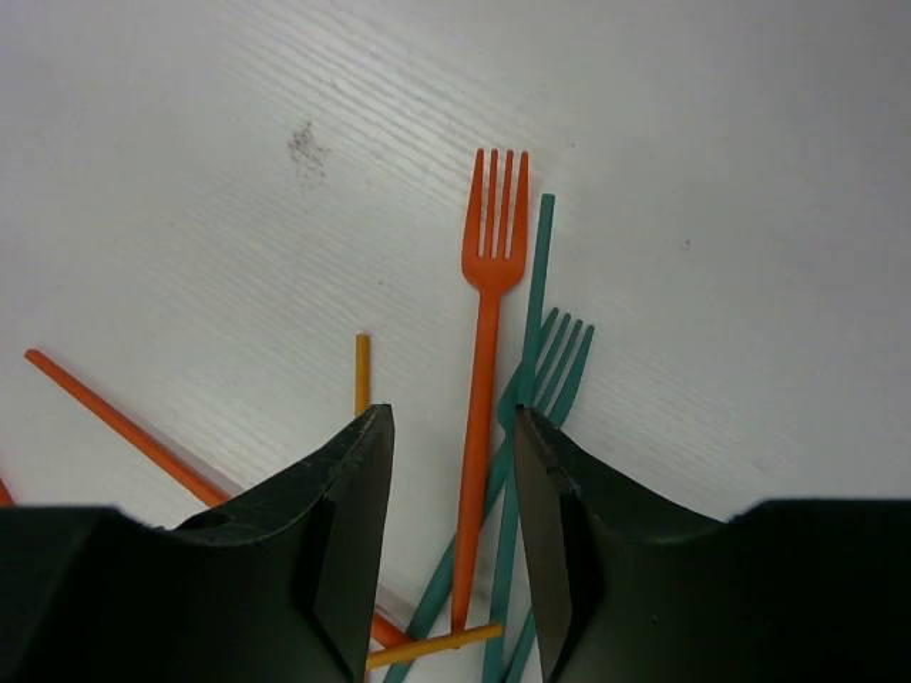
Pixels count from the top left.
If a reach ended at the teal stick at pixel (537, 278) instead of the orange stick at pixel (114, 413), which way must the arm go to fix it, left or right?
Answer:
Left.
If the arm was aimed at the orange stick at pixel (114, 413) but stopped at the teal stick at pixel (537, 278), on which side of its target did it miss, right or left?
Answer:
Right.
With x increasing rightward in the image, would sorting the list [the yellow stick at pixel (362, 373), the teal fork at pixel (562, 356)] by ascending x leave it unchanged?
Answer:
Yes.
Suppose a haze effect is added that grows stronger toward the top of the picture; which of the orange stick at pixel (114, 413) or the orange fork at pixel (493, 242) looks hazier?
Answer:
The orange fork.
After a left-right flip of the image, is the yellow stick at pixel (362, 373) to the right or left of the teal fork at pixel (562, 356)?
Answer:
Right.
